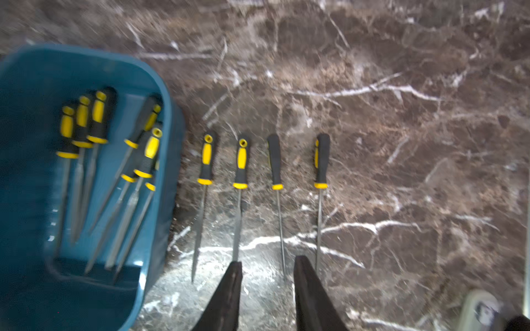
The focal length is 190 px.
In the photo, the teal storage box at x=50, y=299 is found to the left of the gripper.
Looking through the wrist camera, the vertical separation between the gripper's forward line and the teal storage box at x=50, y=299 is 11.8 cm down.
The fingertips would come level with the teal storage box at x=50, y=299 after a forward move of 5.2 cm.
